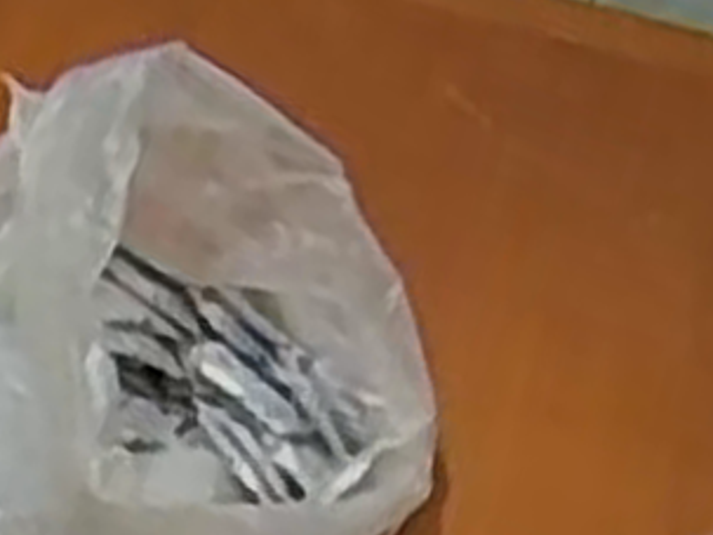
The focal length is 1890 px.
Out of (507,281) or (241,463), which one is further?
(507,281)

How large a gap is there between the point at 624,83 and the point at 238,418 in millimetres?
241

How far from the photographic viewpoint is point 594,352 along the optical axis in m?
0.668

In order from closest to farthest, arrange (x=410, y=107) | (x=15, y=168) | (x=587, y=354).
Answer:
(x=15, y=168)
(x=587, y=354)
(x=410, y=107)

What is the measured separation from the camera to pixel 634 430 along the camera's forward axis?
659 mm

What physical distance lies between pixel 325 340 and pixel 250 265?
3.4 cm

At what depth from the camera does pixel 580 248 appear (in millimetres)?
689

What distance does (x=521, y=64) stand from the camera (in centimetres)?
73.0

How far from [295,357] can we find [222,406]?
0.031 metres

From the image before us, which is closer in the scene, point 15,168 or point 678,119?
point 15,168

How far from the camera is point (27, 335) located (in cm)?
51.4

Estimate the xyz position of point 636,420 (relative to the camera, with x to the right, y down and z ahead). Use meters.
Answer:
(0.096, 0.053, 0.660)

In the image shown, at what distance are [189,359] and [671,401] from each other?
179 mm

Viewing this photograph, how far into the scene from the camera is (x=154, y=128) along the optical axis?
1.911 ft

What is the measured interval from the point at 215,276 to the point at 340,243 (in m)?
0.046

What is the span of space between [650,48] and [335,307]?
0.224 m

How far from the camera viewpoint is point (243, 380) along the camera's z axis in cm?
59.1

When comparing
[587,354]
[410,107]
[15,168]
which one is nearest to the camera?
[15,168]

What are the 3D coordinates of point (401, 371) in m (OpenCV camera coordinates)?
(0.014, 0.032, 0.584)

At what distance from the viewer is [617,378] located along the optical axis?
2.198 feet

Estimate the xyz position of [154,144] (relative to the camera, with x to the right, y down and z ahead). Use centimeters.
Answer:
(-6.3, -3.8, 58.7)

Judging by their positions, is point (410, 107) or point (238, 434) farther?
point (410, 107)

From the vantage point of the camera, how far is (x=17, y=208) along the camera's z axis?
52.5cm
